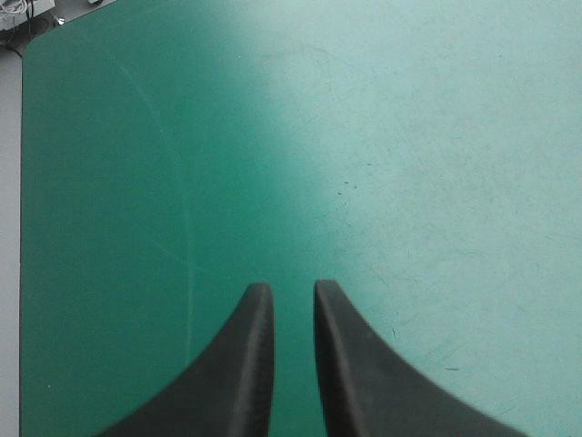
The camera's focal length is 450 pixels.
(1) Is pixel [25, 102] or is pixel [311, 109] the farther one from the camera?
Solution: pixel [25, 102]
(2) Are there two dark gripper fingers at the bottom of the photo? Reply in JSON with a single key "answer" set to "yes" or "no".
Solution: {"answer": "yes"}
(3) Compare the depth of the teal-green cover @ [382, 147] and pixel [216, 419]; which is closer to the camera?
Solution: pixel [216, 419]
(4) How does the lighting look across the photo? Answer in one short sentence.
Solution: A bright glare washes out the right side, while the left side looks darker.
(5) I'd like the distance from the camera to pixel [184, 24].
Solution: 60.8 centimetres
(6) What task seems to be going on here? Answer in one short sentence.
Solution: No clear task can be seen, as the gripper is just held over a mostly empty surface.
